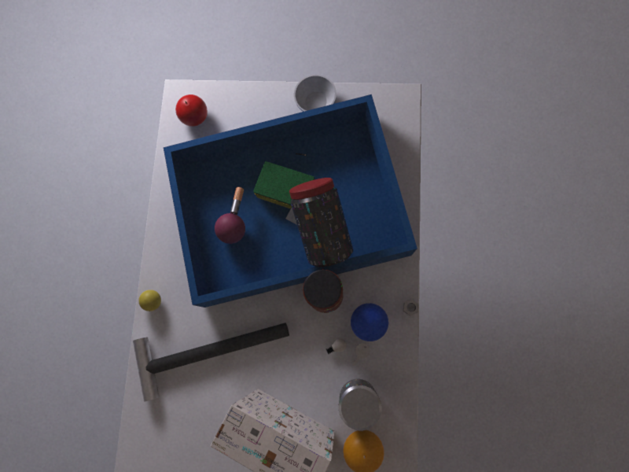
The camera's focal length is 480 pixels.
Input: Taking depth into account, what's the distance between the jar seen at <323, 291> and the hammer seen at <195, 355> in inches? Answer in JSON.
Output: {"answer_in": 11.0}
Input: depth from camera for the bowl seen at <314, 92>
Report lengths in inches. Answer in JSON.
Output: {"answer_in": 38.0}
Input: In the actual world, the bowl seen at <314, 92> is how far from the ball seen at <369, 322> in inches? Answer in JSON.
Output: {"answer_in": 18.7}
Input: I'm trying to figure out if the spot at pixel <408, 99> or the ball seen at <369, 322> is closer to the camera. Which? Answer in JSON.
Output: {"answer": "ball seen at <369, 322>"}
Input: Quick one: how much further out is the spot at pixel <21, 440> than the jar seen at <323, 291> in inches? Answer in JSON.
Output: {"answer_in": 27.6}
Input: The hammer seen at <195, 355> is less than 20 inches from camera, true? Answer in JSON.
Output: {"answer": false}
